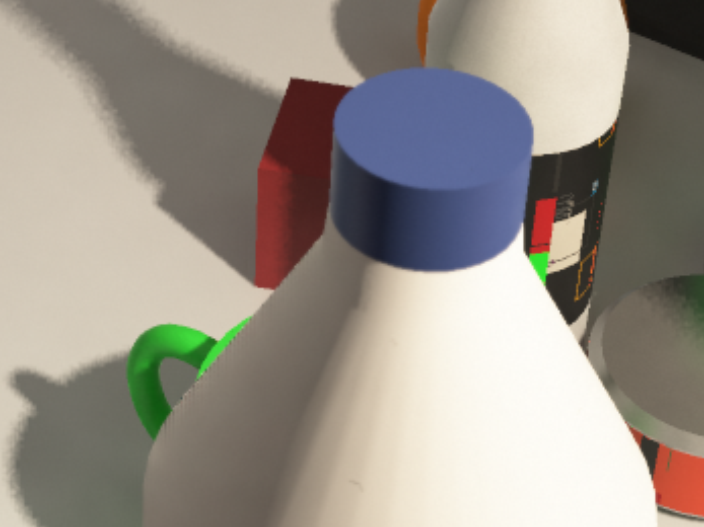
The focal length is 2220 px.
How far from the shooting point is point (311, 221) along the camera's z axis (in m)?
0.75

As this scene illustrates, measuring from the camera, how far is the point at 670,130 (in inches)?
33.44

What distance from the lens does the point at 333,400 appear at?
34.2cm

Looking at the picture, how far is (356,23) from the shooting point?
89.3 cm

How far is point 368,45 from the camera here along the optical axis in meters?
0.88

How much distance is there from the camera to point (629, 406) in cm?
68.5

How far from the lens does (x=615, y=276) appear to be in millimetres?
783
